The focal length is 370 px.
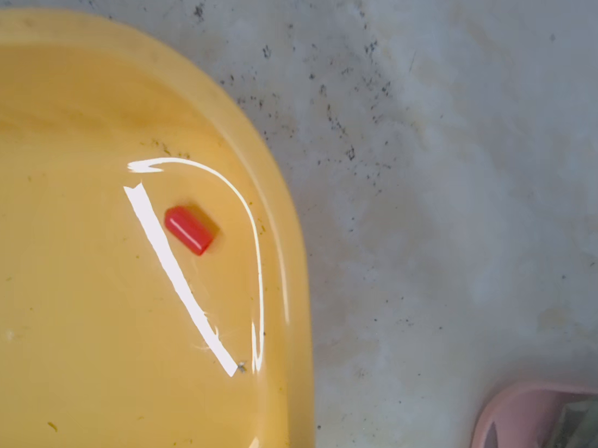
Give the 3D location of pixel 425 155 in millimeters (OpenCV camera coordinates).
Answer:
(67, -33, 195)

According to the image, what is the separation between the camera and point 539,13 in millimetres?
200

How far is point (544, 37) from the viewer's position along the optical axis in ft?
0.662

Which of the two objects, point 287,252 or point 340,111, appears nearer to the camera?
point 287,252

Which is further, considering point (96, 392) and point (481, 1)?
point (481, 1)

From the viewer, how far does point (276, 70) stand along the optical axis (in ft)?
0.588

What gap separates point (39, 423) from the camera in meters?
0.165

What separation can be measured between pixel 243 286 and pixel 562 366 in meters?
0.204

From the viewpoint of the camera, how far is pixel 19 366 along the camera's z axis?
16.3 centimetres

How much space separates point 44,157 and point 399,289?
17.7 centimetres

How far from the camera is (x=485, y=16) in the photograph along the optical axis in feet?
0.640

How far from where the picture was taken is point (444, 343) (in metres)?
0.205

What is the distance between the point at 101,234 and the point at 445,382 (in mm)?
196

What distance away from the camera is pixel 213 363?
170 millimetres

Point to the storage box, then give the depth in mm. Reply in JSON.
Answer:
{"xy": [14, 304], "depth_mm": 160}

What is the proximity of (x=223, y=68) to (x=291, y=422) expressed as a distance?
148 mm

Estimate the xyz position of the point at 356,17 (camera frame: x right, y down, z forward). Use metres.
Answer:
(0.028, -0.092, 0.184)
